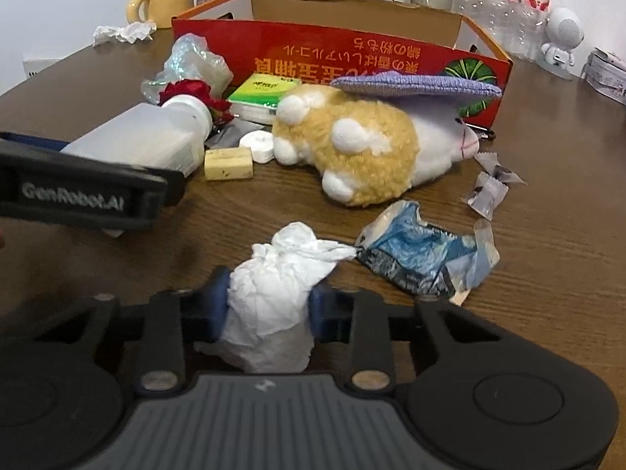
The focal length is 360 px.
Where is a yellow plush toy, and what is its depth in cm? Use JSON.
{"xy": [372, 150], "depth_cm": 18.2}
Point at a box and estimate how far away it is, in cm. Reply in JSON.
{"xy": [315, 39], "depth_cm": 30.1}
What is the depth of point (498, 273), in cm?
17.2
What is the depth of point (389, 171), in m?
0.19
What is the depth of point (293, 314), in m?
0.11
